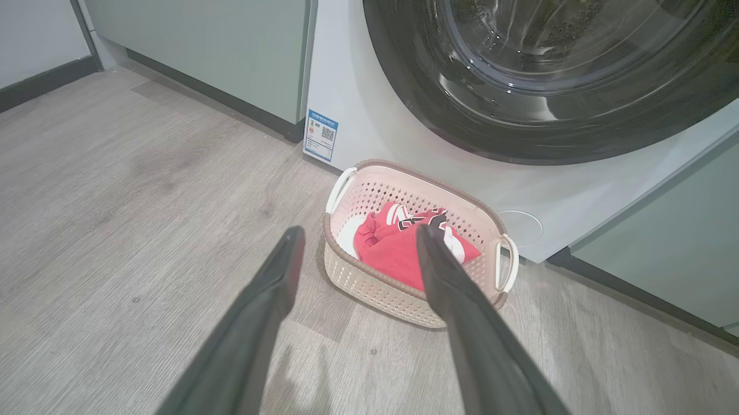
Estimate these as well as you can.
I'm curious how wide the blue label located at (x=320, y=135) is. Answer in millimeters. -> Around 71 mm across.
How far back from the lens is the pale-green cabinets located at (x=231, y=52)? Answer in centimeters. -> Depth: 56.8 cm.
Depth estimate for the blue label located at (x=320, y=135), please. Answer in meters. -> The depth is 0.620 m.
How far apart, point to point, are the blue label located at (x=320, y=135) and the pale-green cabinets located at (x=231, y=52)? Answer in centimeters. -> That's roughly 24.3 cm.
